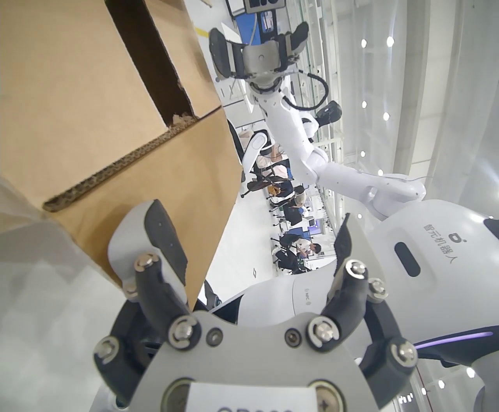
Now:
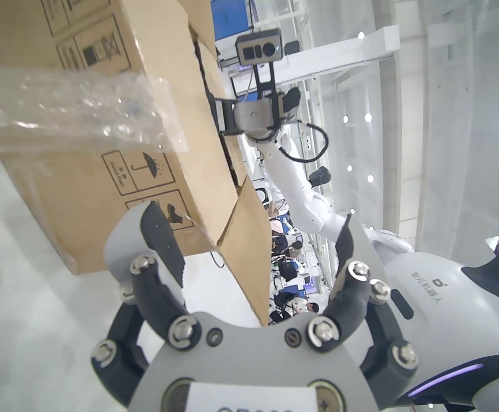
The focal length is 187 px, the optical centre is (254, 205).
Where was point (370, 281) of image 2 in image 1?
on the gripper
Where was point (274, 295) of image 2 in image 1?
[280, 237]
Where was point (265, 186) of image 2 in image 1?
[267, 128]
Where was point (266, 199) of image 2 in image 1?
[269, 143]
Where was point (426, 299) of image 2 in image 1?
[438, 256]
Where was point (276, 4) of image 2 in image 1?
out of view
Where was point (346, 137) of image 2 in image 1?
[363, 66]
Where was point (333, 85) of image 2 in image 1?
[350, 0]
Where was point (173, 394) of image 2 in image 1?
on the gripper
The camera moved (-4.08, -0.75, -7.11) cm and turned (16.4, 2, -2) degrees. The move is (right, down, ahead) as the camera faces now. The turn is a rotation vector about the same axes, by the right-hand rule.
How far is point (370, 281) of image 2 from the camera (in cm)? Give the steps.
Match in image 1: it moves with the camera, so can't triangulate
Depth by eye ≈ 7.6 cm
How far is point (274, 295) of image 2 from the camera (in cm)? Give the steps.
Match in image 1: (280, 237)
Lens distortion: small
Without the rotation = (280, 237) rotated by (-16.4, -2, 2) degrees = (273, 297)
Shift in y = 297 - 295 = 2 px, too small to triangulate
Depth by eye ≈ 415.7 cm
